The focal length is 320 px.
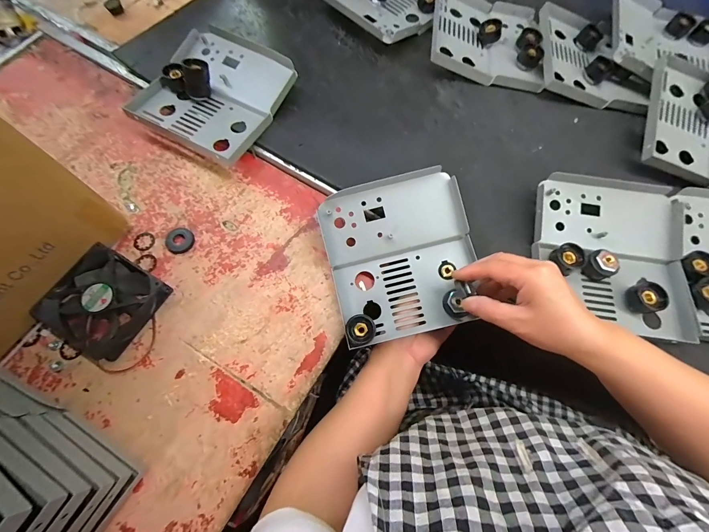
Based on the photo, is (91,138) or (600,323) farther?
(91,138)

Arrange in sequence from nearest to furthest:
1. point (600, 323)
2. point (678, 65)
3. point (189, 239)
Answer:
point (600, 323)
point (189, 239)
point (678, 65)

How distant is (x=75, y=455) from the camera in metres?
0.24

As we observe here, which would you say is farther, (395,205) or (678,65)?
(678,65)

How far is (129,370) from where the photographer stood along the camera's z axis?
32.3 cm

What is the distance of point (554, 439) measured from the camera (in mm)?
248

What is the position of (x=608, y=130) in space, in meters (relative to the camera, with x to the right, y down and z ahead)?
(0.344, -0.183, 0.437)

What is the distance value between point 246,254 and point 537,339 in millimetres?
307

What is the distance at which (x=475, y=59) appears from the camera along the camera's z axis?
0.46 metres

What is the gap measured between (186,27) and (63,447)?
0.55m

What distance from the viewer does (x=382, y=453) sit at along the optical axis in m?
0.25

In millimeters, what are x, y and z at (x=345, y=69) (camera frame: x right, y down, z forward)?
(-12, -285, 466)

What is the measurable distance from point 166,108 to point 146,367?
1.058ft

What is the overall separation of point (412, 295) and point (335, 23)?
45.3 cm

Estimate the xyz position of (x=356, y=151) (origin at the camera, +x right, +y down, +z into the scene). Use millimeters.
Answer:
(2, -146, 408)

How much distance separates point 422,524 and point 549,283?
0.642 ft

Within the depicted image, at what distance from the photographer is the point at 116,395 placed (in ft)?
1.05

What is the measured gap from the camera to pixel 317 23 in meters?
0.50

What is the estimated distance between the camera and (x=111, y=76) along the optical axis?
457 millimetres

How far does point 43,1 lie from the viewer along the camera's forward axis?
1.681 ft

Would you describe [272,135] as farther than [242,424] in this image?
Yes

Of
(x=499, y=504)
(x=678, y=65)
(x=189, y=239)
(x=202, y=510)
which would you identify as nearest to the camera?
(x=499, y=504)

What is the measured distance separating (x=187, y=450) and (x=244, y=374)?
0.275 ft
